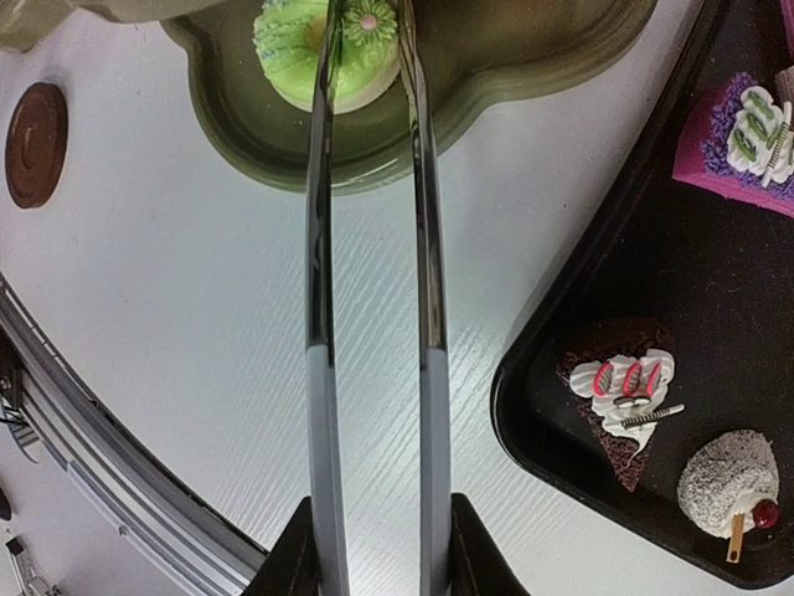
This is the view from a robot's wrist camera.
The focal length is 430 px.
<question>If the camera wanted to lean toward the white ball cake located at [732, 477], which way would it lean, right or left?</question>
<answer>right</answer>
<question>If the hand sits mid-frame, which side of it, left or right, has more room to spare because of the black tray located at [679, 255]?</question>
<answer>left</answer>
